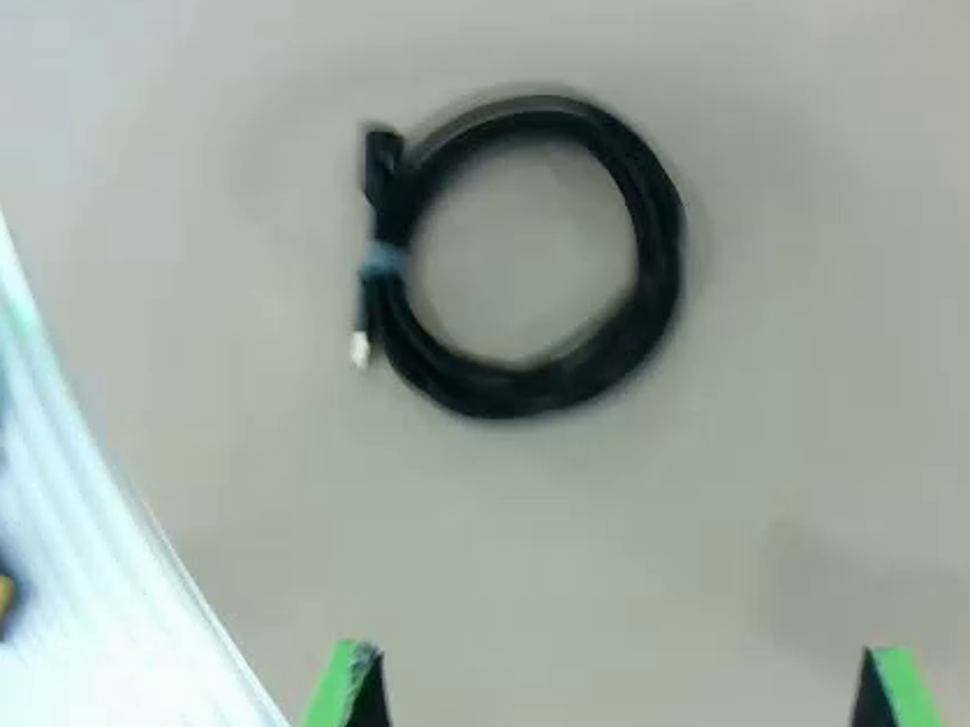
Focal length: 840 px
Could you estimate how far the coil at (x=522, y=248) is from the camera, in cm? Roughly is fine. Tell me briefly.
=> The coil at (x=522, y=248) has a depth from the camera of 34 cm.
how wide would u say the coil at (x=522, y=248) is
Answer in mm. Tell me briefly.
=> The true width of the coil at (x=522, y=248) is 126 mm.
